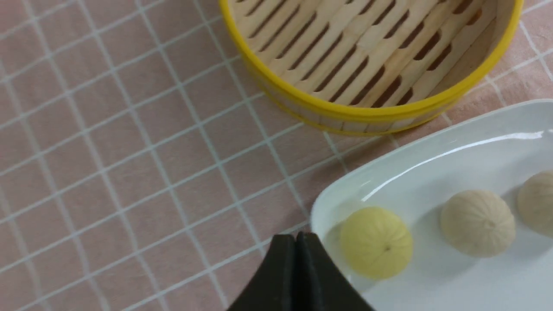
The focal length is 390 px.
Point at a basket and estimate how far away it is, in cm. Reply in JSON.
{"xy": [363, 64], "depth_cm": 32.4}
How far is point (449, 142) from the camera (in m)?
0.32
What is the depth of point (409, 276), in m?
0.32
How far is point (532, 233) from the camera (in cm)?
31.2
